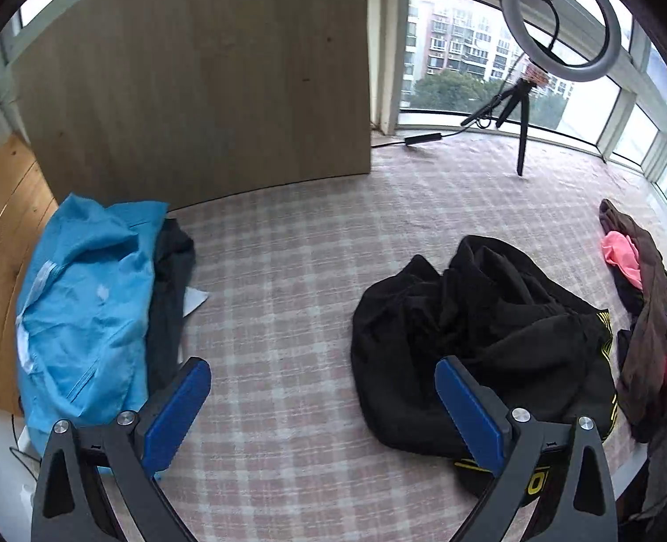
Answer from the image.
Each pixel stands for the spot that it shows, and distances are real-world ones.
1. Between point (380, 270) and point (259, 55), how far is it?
About 304 mm
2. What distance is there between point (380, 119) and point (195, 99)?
About 329 mm
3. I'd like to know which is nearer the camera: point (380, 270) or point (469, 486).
Point (469, 486)
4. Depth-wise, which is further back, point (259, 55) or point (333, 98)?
Point (333, 98)
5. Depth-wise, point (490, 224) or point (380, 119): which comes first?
Point (490, 224)
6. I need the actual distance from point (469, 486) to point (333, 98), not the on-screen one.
About 474 mm
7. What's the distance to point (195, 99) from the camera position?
About 262 mm
